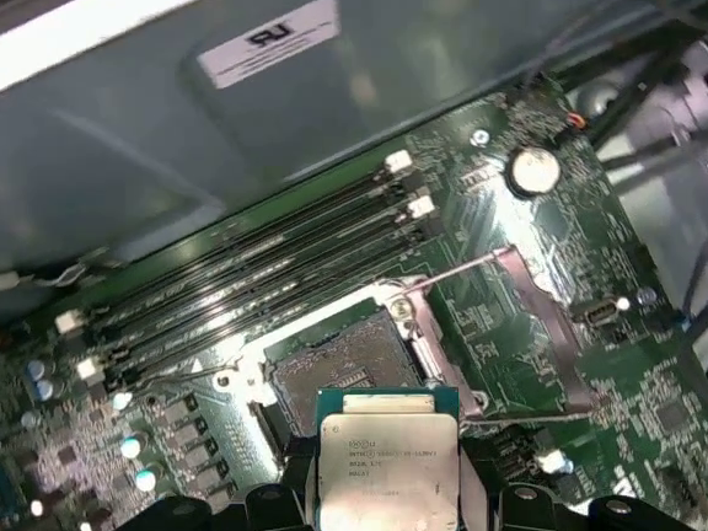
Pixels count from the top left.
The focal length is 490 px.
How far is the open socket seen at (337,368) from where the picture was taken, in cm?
It's roughly 20.7 cm from the lens.
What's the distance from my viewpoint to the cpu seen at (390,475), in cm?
Looks like 14.9 cm.
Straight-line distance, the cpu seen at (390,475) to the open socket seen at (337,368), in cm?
Straight line: 6.5 cm.
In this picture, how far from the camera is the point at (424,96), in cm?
Looks like 18.7 cm.
